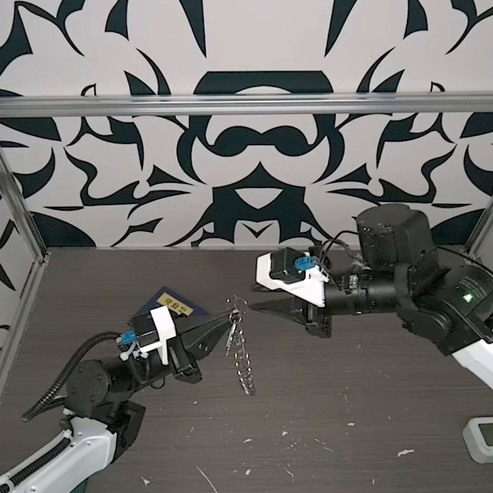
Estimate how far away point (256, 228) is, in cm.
122.2
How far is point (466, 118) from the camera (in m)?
1.00
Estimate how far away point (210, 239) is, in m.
1.24
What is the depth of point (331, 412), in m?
0.94
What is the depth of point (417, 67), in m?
0.91
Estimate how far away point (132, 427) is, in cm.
62.4
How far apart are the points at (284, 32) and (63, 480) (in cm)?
83.0
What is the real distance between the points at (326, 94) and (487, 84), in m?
0.33
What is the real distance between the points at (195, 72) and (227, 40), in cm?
8.9
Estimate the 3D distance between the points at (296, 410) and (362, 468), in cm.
16.5
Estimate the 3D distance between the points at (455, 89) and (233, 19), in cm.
47.9
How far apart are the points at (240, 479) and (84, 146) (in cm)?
78.4
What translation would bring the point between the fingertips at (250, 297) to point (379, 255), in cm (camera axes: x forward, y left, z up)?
-12.4, -13.1, 4.5
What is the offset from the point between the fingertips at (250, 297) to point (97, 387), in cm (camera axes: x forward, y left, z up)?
-5.7, 18.3, -10.6
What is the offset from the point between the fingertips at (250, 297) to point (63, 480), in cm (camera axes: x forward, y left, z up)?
-8.2, 21.5, -20.7
